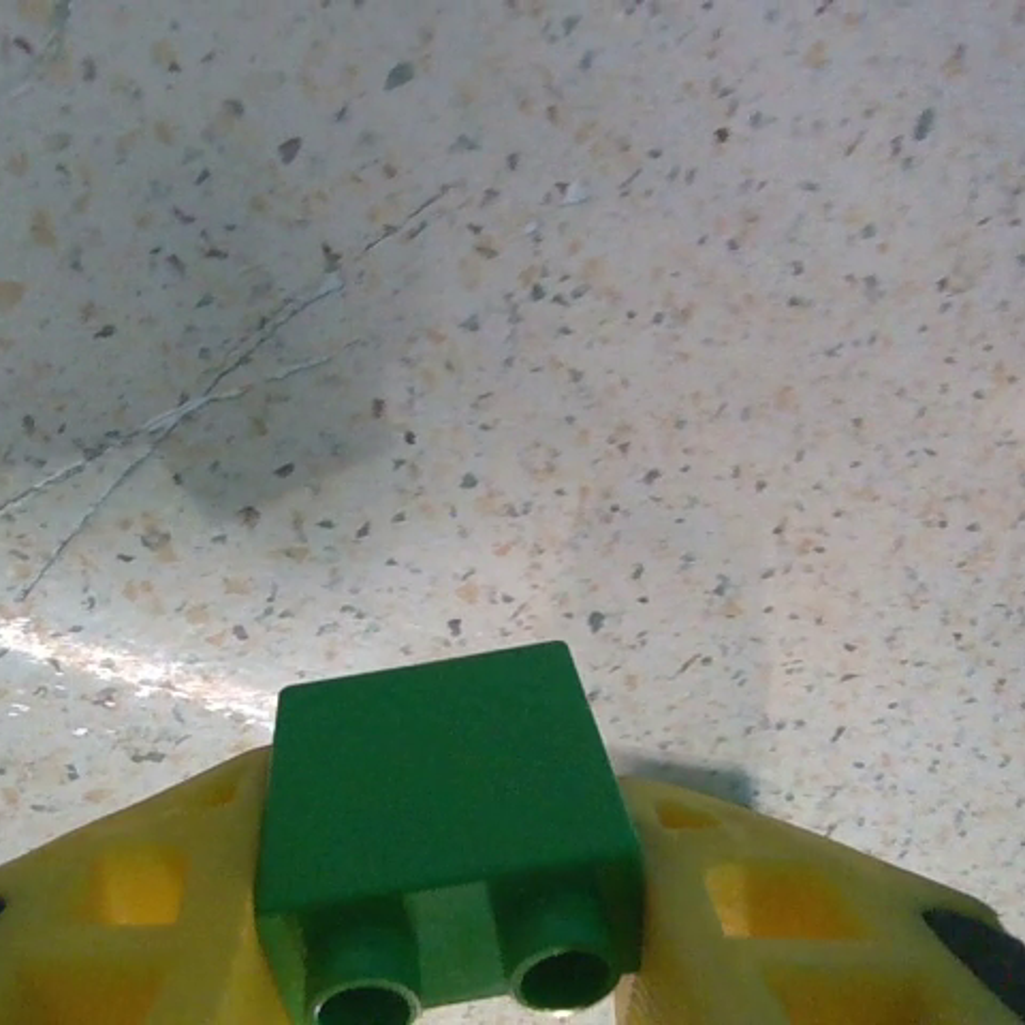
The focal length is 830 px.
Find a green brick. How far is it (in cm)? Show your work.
Location: (451, 859)
Edges: (256, 877), (626, 814)
Span in pixels = √((626 − 256)² + (877 − 814)²) = 375 px
True span ≈ 3.1 cm
Depth = focal length × true span / span in pixels = 830 × 3.1 / 375 = 6.9 cm
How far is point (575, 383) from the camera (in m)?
0.139
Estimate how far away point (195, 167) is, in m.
0.112
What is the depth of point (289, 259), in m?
0.119
